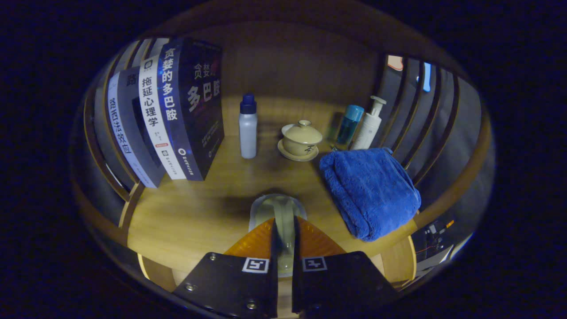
(1) What depth would a depth sensor at the camera report for the saucer @ <299, 158>?
[a] 51.4 cm
[b] 94.3 cm
[c] 173.0 cm
[d] 28.0 cm
Solution: [d]
(2) Does the gap between the lens and the teal bottle @ <347, 126> exceed 43 cm?
[a] No
[b] Yes
Solution: [a]
(3) What is the depth value of the folded blue towel @ <370, 188>?
[a] 17.3 cm
[b] 44.6 cm
[c] 27.8 cm
Solution: [a]
